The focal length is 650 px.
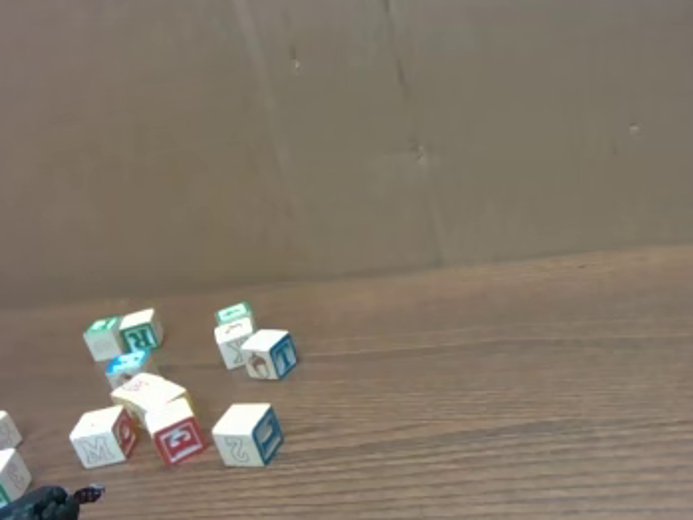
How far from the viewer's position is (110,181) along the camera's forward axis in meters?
0.762

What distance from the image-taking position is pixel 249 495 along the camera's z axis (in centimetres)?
40.2

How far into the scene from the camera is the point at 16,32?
720 millimetres

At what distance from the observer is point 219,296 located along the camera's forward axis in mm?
736

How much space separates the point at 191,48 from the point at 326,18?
14.6 centimetres

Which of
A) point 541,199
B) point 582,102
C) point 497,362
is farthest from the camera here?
point 541,199

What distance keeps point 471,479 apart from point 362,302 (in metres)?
0.280

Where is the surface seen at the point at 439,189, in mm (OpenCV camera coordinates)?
(92, -68, 621)

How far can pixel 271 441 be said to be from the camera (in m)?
0.431

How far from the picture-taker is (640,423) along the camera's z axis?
361 mm

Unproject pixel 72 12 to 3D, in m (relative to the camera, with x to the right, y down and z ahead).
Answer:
(-0.270, -0.246, 0.684)

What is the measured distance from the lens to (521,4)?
1.739 feet

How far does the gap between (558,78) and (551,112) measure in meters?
0.029

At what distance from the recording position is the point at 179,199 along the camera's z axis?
2.414 feet

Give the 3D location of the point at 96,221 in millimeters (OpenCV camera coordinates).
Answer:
(-290, -45, 795)

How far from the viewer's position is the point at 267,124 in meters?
0.657

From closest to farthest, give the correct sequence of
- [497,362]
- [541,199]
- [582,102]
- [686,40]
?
1. [497,362]
2. [686,40]
3. [582,102]
4. [541,199]

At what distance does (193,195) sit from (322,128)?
179 mm

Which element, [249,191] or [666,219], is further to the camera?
[249,191]

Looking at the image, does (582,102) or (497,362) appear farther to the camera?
(582,102)

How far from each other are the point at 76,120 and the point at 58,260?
0.198 meters

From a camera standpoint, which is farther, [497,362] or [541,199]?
[541,199]

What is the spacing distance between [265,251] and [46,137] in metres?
0.280
